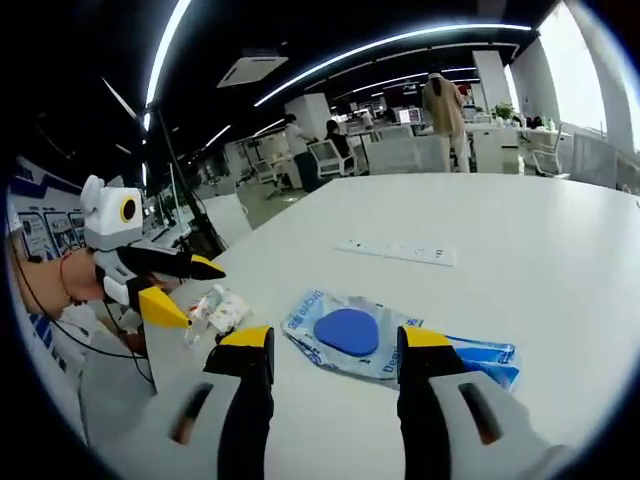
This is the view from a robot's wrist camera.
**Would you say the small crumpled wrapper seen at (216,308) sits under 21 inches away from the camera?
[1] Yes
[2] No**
1

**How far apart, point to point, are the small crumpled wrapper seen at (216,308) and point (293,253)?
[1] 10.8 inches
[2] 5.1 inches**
1

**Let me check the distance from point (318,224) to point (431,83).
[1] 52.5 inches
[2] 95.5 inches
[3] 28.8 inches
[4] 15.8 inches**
2

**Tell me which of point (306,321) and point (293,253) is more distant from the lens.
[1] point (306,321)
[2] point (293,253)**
2

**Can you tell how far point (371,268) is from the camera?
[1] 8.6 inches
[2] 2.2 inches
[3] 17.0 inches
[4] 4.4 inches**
3

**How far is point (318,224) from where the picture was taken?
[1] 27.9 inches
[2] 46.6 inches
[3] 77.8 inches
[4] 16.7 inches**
1

